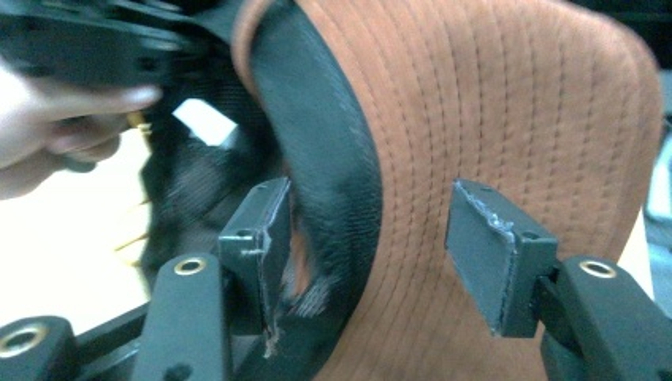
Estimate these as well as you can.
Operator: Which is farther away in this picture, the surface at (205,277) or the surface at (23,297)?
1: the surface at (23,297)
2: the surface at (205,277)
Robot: 1
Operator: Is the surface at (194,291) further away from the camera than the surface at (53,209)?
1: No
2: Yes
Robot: 1
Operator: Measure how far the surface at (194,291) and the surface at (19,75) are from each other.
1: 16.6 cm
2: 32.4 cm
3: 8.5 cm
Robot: 1
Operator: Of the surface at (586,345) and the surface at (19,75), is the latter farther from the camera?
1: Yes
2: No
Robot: 1
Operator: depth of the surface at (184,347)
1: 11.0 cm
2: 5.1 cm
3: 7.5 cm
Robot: 2
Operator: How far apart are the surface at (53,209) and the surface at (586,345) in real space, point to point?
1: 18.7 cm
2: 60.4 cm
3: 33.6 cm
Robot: 2
